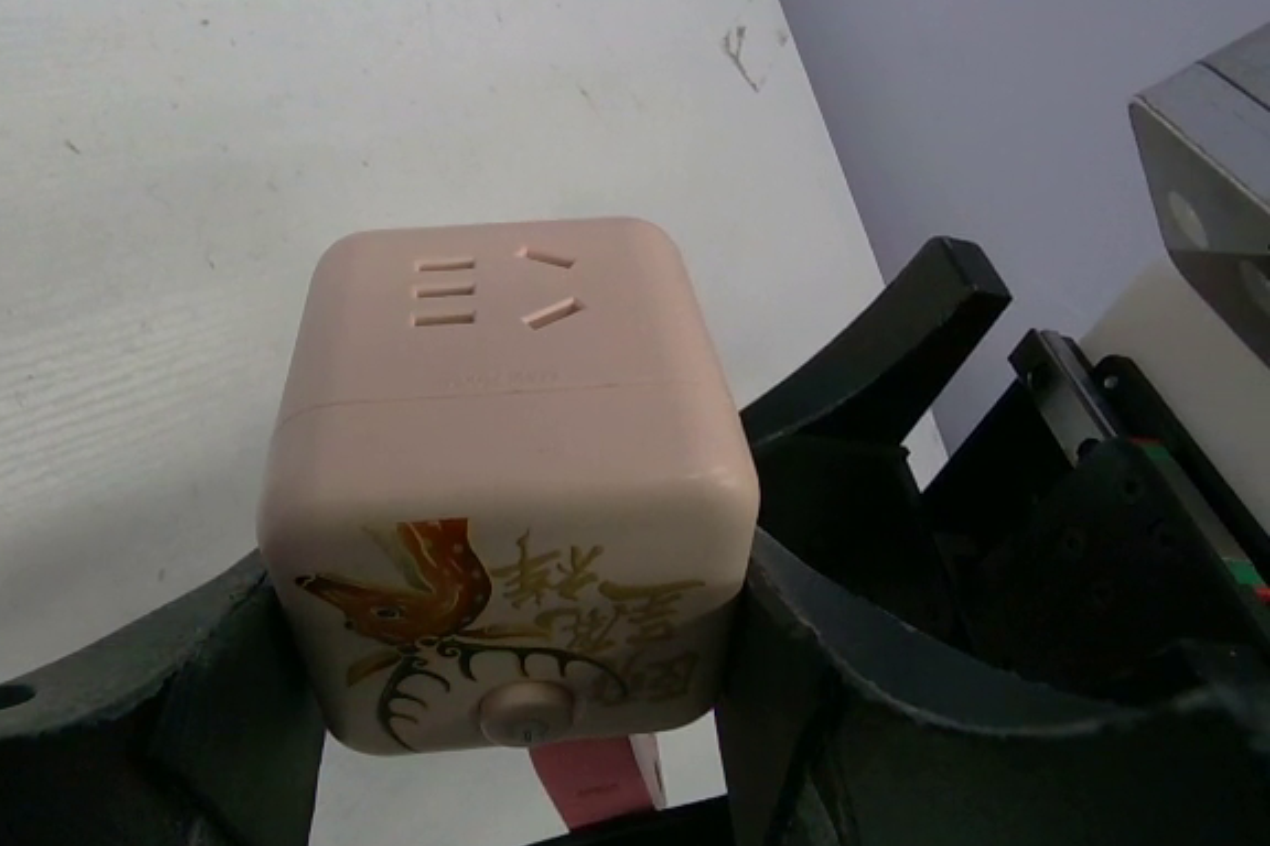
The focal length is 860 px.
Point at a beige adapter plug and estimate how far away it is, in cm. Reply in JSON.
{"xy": [512, 496], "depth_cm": 9.1}
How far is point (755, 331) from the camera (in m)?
0.521
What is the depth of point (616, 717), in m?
0.115
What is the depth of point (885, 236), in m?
0.707
